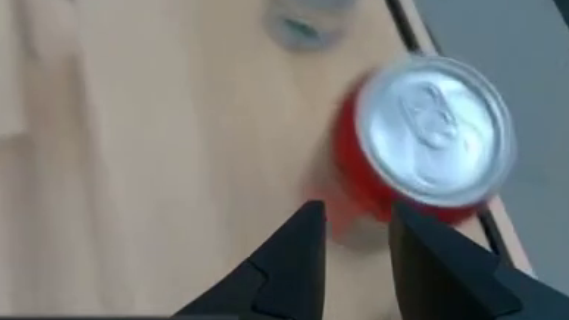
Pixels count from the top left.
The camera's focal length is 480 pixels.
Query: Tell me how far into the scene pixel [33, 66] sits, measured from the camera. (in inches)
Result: 13.2in.
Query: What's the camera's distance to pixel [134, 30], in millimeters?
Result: 299mm.
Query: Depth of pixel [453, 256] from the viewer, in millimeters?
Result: 75mm.
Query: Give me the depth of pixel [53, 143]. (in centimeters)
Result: 32.0cm.
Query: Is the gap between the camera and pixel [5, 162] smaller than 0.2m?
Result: No.
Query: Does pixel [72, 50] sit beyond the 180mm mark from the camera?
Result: Yes.
